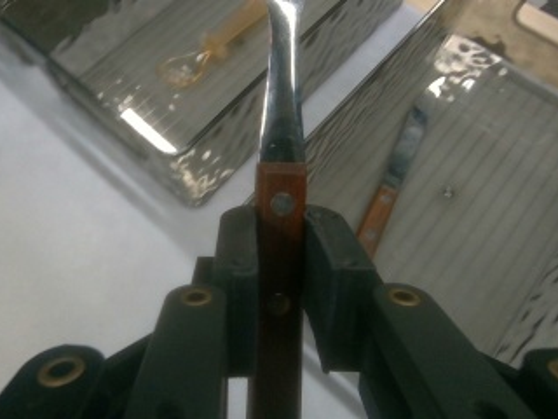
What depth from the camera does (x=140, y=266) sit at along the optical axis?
0.24 metres

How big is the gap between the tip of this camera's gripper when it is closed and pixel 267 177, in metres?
0.03

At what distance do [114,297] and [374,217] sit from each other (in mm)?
175

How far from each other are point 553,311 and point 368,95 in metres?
0.15

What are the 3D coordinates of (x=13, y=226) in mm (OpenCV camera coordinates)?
(-179, 11, 240)

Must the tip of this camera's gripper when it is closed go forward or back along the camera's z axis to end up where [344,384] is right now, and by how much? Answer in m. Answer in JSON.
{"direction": "forward", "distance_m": 0.107}

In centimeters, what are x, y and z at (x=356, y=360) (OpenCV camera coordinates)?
(1.5, 2.9, 7.4)

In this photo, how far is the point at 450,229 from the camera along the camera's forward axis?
26.0cm

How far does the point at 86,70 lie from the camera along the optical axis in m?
0.29

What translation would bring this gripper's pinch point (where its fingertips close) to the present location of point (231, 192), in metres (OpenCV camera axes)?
(-0.032, -0.018, 0.146)

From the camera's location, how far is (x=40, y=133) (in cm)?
26.6

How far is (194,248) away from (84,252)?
7.2 centimetres

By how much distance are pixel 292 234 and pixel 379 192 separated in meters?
0.19

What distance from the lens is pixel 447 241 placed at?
257 mm

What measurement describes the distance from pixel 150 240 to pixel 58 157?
0.10 m

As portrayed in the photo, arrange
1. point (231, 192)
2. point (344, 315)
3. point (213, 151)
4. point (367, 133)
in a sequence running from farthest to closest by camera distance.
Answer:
1. point (367, 133)
2. point (231, 192)
3. point (213, 151)
4. point (344, 315)

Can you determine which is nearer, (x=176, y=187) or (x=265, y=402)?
(x=265, y=402)

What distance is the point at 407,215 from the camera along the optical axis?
0.857ft

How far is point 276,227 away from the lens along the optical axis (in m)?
0.09

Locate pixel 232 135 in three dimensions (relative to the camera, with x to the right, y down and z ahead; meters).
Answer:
(-0.027, -0.043, 0.219)

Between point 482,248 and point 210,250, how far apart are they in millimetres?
176

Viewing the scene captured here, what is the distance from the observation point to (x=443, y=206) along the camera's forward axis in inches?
10.45

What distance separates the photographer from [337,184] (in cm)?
26.6

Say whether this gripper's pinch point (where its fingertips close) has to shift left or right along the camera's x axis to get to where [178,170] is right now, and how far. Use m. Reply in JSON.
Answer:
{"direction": "left", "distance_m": 0.052}

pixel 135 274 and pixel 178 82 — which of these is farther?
pixel 178 82

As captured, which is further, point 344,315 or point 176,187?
point 176,187

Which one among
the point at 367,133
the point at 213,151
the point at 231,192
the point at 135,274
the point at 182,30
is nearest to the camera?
the point at 213,151
